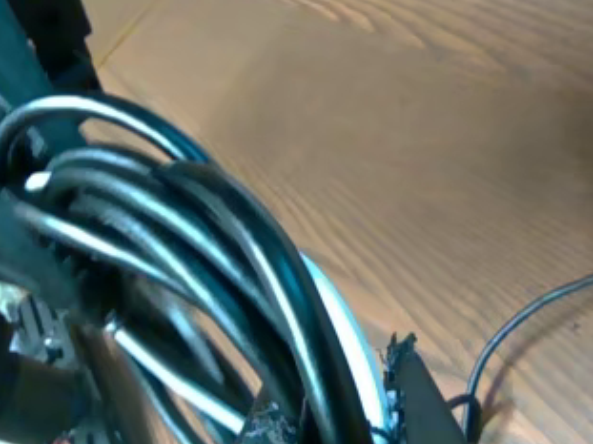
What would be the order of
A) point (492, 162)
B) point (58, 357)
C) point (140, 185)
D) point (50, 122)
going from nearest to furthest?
point (140, 185)
point (50, 122)
point (492, 162)
point (58, 357)

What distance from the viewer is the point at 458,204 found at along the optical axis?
0.395 meters

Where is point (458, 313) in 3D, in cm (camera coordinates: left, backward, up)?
(-9.4, -35.8, -5.3)

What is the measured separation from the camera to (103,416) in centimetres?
48.4

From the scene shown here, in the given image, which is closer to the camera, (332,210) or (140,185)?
(140,185)

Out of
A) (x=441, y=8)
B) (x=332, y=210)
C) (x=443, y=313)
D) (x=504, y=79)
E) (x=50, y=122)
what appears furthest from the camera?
(x=441, y=8)

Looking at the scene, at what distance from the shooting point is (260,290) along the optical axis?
9.0 cm

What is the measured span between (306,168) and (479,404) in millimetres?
252

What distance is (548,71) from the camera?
40.0 cm

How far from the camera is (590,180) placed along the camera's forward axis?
0.344 metres

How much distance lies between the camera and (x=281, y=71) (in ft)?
2.016

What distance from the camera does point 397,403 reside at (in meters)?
0.077

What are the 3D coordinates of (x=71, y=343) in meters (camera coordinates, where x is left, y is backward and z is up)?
(0.195, -0.553, -0.106)

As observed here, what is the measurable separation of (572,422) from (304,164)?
0.295 metres

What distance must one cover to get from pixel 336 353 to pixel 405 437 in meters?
0.015

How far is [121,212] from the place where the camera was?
0.107 metres

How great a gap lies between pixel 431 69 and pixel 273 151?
15.8cm

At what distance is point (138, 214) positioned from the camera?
10.5 cm

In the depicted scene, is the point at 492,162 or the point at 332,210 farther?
the point at 332,210

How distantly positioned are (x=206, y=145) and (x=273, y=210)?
0.506ft

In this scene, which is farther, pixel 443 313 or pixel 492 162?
pixel 492 162

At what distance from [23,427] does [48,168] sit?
40.7 cm

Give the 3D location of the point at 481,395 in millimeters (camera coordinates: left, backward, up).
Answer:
(-98, -326, -91)
